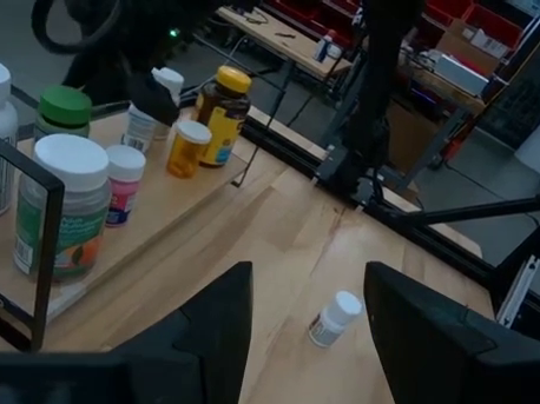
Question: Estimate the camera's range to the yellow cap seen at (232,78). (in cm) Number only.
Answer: 51.6

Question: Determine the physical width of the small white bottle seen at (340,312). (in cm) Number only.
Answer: 3.3

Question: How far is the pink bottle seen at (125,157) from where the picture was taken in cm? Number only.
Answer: 36.7

